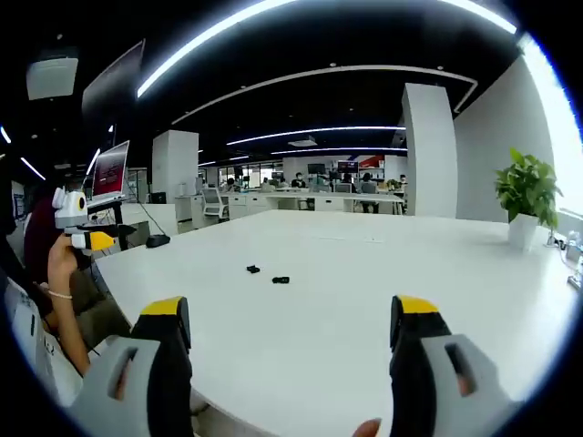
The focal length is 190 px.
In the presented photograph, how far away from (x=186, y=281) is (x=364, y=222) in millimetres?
765

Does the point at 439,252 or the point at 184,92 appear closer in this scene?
the point at 439,252

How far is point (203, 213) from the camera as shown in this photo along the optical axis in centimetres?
343.9

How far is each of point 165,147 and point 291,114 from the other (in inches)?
131.11

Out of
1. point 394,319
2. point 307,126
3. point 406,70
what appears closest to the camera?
point 394,319

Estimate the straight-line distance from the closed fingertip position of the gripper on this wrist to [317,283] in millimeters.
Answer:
231

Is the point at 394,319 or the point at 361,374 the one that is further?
the point at 361,374

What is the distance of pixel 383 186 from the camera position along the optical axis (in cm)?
474.3

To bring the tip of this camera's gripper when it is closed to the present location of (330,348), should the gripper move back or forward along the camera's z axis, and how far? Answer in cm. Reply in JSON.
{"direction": "forward", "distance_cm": 5.7}

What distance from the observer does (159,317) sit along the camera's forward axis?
7.1 cm

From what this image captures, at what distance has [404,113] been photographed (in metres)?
2.458

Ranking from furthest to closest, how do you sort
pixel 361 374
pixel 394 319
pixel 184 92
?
pixel 184 92
pixel 361 374
pixel 394 319

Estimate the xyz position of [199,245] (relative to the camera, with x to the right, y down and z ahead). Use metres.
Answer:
(-0.303, 0.093, 0.577)

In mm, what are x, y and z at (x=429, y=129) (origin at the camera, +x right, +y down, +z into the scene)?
(2002, -1267, 2043)

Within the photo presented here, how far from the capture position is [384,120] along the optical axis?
383.4 cm

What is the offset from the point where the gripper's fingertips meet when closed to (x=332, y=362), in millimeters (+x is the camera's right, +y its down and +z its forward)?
(33, 104, 34)

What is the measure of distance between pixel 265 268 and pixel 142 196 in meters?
5.810

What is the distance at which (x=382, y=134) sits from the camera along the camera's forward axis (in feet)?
14.683

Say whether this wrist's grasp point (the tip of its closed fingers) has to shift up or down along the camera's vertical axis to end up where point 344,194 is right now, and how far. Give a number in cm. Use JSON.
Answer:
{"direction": "up", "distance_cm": 41.5}

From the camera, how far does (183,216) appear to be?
437.7 centimetres

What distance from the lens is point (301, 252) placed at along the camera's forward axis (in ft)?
1.669

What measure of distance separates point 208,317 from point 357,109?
445.8 centimetres

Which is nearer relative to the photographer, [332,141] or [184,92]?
[184,92]

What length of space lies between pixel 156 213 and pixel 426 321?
2.324 meters

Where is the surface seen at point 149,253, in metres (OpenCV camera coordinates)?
(-0.442, 0.115, 0.475)

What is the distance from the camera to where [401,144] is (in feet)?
14.546

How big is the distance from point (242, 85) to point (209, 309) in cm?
351.4
